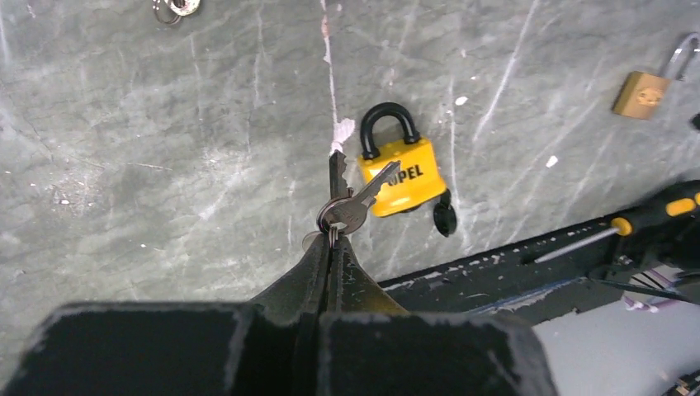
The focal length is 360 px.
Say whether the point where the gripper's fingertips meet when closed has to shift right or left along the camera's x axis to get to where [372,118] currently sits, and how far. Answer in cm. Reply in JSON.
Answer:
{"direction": "right", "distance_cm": 1.9}

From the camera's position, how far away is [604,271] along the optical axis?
1.209 ft

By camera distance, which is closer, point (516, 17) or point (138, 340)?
point (138, 340)

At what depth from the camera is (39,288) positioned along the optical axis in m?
0.20

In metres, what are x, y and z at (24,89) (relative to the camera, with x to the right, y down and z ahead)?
(-0.146, -0.050, 0.158)

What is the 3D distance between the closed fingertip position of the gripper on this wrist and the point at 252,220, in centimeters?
9.2

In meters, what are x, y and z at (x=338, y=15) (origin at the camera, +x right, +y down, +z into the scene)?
(-0.005, -0.096, 0.184)

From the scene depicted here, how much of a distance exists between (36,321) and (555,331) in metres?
0.47

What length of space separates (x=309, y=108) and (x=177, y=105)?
68 mm

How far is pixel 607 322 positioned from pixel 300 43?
480 mm

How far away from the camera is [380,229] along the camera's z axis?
0.849 ft

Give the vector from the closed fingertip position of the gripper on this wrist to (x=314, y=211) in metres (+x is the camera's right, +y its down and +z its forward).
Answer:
(-0.016, -0.010, 0.085)

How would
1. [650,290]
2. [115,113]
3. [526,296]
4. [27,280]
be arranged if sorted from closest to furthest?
[115,113] < [27,280] < [526,296] < [650,290]

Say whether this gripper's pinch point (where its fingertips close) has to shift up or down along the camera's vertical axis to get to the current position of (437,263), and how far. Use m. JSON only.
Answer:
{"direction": "down", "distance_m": 0.035}

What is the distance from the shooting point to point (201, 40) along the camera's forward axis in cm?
17.0

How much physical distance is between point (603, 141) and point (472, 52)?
0.16m

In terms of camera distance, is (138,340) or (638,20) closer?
(138,340)

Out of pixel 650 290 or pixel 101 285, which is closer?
pixel 101 285

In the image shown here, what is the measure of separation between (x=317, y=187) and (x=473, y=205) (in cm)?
12.7

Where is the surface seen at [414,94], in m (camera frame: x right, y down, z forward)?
(0.040, -0.065, 0.217)

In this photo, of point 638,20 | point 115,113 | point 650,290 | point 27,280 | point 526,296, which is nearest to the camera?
point 115,113

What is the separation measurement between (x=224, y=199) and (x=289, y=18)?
10.6 centimetres

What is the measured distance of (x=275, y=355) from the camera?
0.151 ft

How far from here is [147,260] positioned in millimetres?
214

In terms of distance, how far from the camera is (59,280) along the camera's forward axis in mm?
203

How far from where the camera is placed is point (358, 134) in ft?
0.72

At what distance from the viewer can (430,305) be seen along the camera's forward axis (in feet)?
1.03
